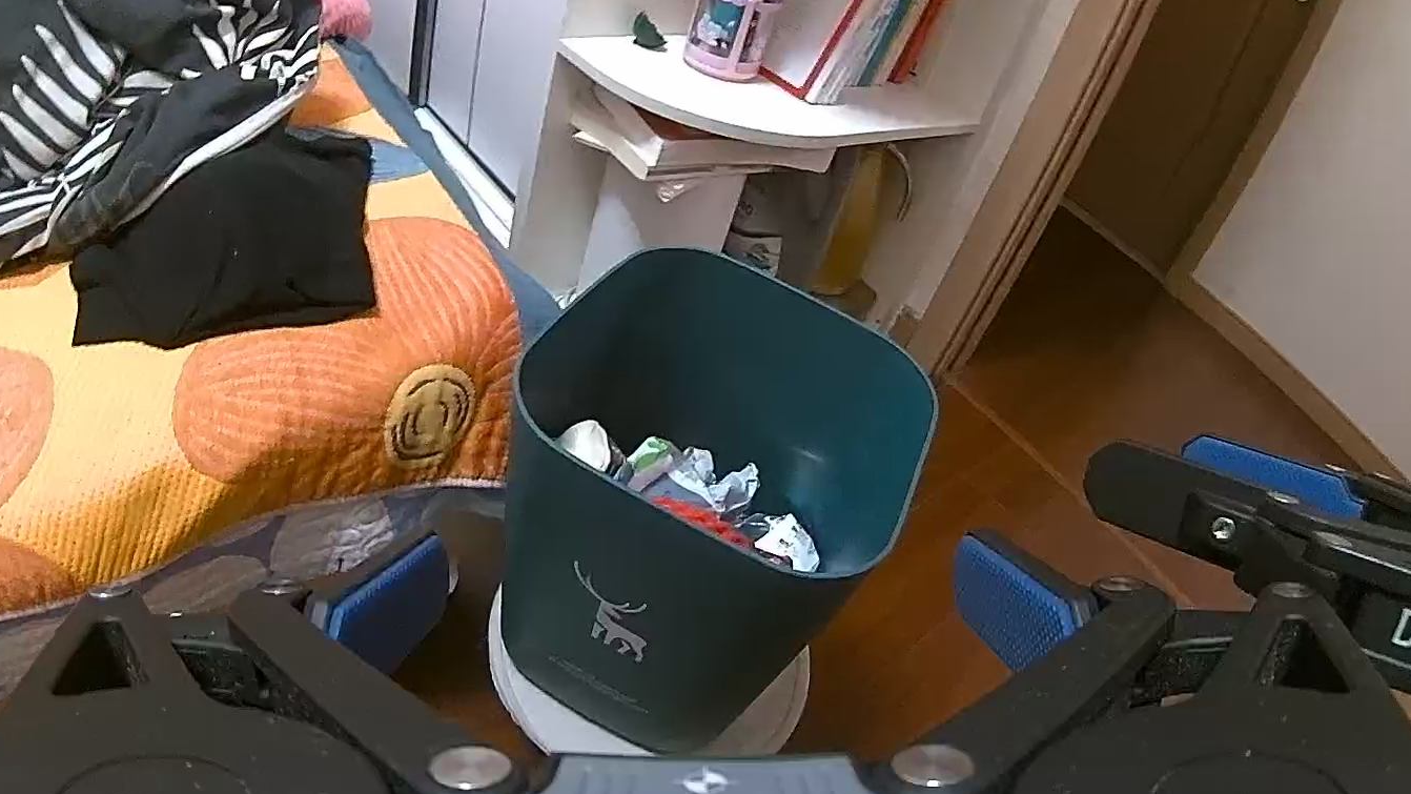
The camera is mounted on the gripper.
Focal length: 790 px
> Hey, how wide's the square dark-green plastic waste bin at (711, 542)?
7.6 in
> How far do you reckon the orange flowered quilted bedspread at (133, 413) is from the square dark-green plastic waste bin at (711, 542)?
14.2 in
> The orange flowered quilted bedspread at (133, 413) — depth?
15.4 in
